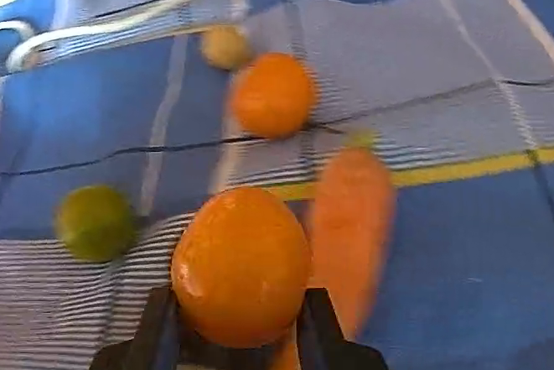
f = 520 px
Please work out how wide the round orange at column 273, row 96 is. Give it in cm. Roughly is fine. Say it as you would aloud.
four centimetres
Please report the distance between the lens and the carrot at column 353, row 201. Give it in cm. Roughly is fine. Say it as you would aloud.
seventeen centimetres
